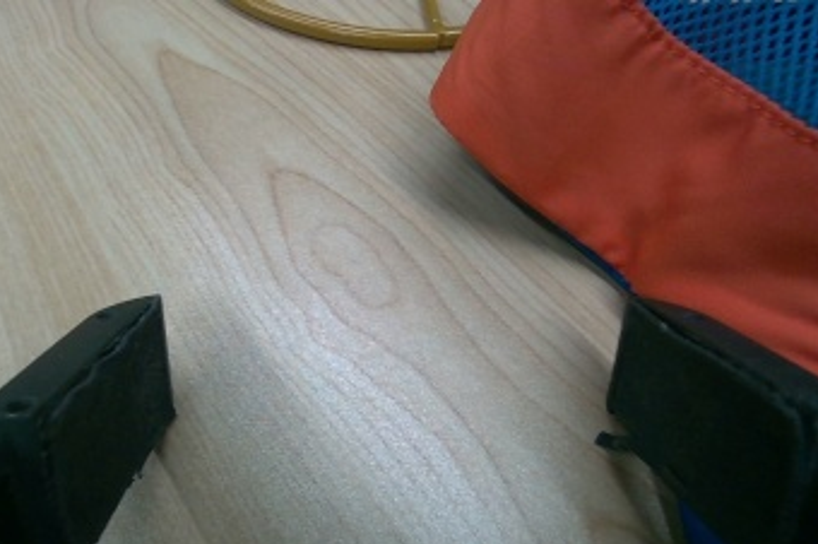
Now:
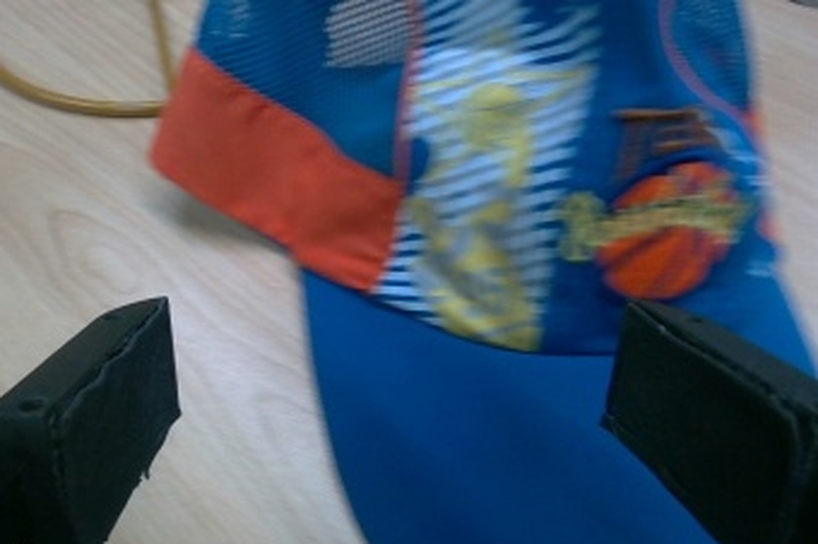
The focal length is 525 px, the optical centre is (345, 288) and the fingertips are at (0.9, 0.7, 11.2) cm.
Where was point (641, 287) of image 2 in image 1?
out of view
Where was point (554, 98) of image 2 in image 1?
out of view
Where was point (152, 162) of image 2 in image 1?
[433, 111]
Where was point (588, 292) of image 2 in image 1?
out of view
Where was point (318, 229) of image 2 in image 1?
[697, 253]
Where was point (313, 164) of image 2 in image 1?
[721, 146]
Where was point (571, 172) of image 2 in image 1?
out of view
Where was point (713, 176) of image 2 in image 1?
out of view
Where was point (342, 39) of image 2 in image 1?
out of view
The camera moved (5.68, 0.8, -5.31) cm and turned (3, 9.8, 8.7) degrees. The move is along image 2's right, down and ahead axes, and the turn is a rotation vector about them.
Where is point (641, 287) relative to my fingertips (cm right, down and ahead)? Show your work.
In image 1: out of view, so can't triangulate
Estimated depth: about 11.7 cm
Right of the camera = (x - centre x) * depth / focal length = (641 - 345) * 11.7 / 525 = 6.6 cm
Down from the camera = (y - centre y) * depth / focal length = (287 - 288) * 11.7 / 525 = 0.0 cm
From the fingertips = (right, down, depth) - fingertips = (6.6, 0.0, 11.7) - (0.9, 0.7, 11.2) = (5.7, -0.7, 0.5) cm
Would the fingertips close on that exact spot? no
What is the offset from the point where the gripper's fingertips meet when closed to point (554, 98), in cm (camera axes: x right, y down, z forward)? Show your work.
In image 1: out of view, so can't triangulate
Estimated depth: about 11.3 cm
Right of the camera = (x - centre x) * depth / focal length = (554 - 345) * 11.3 / 525 = 4.5 cm
Down from the camera = (y - centre y) * depth / focal length = (98 - 288) * 11.3 / 525 = -4.1 cm
From the fingertips = (right, down, depth) - fingertips = (4.5, -4.1, 11.3) - (0.9, 0.7, 11.2) = (3.6, -4.8, 0.1) cm
Would the fingertips close on that exact spot? no
